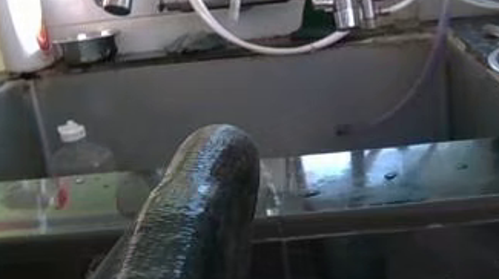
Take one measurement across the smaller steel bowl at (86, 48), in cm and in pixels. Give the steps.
Actual size: about 7.1 cm
Edges: (60, 51), (116, 45)
Size in pixels = sqrt((116 - 60)^2 + (51 - 45)^2) = 56 px
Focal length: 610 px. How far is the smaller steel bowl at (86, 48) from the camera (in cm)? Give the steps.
Distance = focal length * actual size / size in pixels = 610 * 7.1 / 56 = 77.3 cm
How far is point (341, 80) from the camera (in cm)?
75.2
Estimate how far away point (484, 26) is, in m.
0.645
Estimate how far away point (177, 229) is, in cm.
6.8
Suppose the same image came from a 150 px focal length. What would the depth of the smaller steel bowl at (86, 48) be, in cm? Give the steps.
Distance = focal length * actual size / size in pixels = 150 * 7.1 / 56 = 19.0 cm
